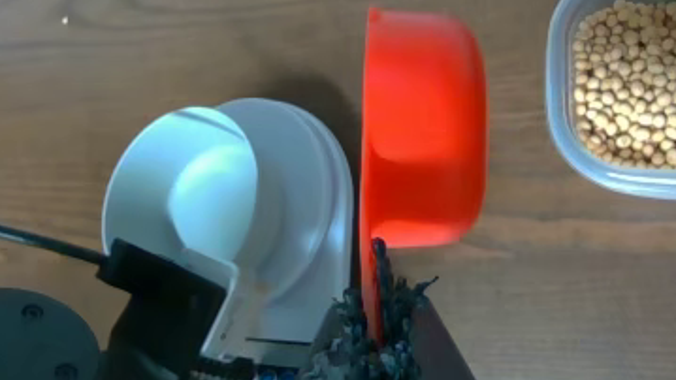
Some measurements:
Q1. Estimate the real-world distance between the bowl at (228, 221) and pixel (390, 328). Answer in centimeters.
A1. Approximately 33.0 centimeters.

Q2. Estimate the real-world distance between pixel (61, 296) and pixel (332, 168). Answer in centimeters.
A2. Approximately 27.8 centimeters.

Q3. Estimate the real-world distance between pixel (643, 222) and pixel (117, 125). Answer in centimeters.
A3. Approximately 42.1 centimeters.

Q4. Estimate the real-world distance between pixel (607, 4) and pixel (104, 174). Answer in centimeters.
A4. Approximately 41.6 centimeters.

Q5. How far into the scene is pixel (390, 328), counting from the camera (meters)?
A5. Approximately 0.086 meters.

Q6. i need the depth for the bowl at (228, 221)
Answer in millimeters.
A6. Approximately 407 millimeters.

